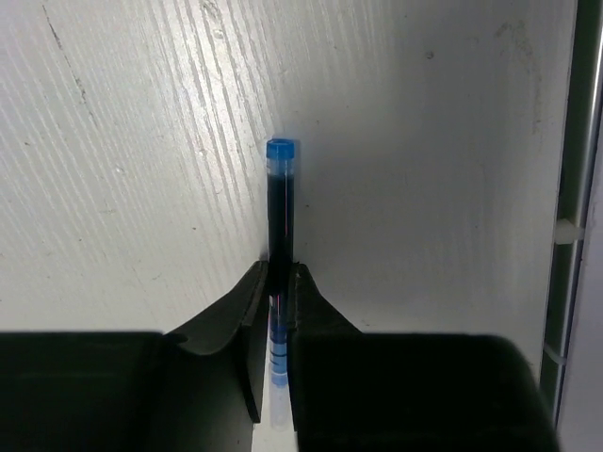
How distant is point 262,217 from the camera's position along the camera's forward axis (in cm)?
14.1

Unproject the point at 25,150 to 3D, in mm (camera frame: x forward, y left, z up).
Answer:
(135, 99, 29)

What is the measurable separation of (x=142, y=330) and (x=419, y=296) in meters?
0.13

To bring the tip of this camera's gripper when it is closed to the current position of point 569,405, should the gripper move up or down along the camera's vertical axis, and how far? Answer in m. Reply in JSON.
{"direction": "down", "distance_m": 0.066}

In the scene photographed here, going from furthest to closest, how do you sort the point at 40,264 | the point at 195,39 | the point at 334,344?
the point at 40,264 > the point at 195,39 > the point at 334,344

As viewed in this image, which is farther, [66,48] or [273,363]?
[273,363]

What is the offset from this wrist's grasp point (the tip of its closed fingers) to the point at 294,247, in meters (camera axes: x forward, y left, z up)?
(-0.004, -0.005, 0.010)

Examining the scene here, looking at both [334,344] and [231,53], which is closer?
[334,344]

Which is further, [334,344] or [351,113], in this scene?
[351,113]

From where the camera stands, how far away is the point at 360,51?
0.373 feet

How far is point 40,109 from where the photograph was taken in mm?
128

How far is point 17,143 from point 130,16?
65 millimetres

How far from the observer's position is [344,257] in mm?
146

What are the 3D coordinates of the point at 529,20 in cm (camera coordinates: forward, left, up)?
(10.7, -6.9, 6.1)

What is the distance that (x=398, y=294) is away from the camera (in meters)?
0.15

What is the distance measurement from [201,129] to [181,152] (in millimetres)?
11

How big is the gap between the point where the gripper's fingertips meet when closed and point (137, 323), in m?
0.07

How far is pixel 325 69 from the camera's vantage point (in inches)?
4.59

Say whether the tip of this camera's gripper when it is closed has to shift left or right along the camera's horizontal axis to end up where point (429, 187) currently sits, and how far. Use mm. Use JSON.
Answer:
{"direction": "right", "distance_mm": 53}

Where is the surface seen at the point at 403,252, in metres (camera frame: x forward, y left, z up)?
(0.144, -0.042, -0.009)

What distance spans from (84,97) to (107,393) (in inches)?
4.88

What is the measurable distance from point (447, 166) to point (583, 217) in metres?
0.05

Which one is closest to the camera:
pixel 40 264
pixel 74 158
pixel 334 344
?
pixel 334 344

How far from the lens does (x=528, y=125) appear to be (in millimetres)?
120

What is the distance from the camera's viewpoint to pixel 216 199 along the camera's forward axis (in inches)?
5.47

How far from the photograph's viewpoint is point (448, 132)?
4.82 inches
